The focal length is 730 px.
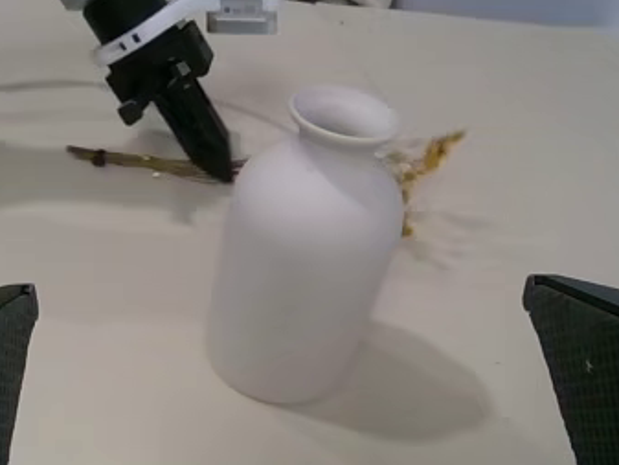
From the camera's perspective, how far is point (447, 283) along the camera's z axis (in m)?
0.427

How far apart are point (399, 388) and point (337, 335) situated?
0.214ft

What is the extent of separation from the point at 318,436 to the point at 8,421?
0.828 ft

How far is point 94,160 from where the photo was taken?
0.445m

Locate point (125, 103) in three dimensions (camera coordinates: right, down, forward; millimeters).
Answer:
(-109, -76, 422)

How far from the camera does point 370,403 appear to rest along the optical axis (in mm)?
346

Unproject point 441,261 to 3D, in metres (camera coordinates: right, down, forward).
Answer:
(0.078, 0.018, 0.443)

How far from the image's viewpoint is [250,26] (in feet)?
1.404

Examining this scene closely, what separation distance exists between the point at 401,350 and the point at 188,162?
0.615ft

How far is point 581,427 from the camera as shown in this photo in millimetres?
93

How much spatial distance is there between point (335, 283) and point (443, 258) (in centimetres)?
17.2

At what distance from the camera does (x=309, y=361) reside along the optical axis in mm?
315

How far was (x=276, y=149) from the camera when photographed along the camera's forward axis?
286 millimetres

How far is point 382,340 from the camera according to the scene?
1.243 ft

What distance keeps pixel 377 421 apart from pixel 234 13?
24.1cm

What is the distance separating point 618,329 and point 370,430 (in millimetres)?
261

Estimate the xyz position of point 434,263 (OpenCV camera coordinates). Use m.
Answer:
(0.073, 0.019, 0.439)

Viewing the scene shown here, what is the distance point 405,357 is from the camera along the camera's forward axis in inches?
14.68
